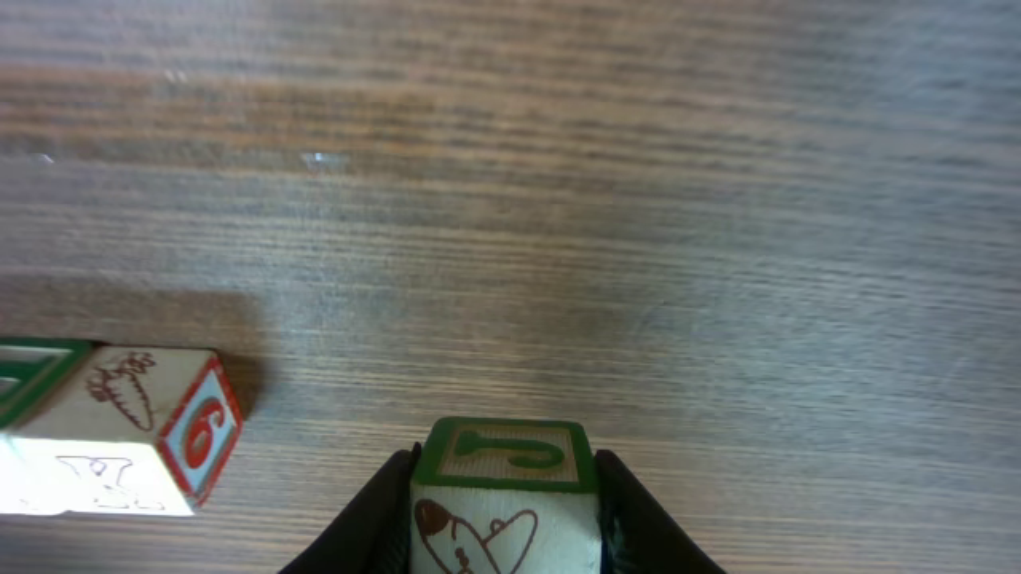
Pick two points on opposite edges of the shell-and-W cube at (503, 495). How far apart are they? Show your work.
Physical span: about 2.9 cm
Edge pixels: (412, 495), (597, 495)
Span in pixels = 597 - 412 = 185 px
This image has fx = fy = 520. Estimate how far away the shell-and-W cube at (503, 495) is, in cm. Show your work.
Distance from the camera = focal length * physical span / span in pixels = 520 * 2.9 / 185 = 8.2 cm
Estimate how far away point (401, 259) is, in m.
0.115
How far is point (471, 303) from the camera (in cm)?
12.1
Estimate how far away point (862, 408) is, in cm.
14.1
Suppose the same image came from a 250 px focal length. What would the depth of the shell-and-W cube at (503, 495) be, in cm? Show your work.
Distance from the camera = focal length * physical span / span in pixels = 250 * 2.9 / 185 = 3.9 cm
